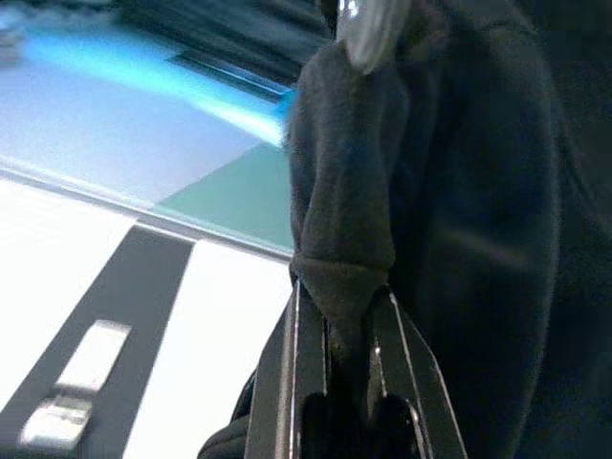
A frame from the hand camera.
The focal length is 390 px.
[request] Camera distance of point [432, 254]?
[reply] approximately 3.6 inches
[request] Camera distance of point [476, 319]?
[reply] approximately 3.5 inches
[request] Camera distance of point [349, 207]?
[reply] approximately 2.7 inches
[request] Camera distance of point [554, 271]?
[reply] approximately 3.4 inches
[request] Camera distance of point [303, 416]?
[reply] approximately 2.4 inches
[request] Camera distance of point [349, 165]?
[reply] approximately 2.7 inches
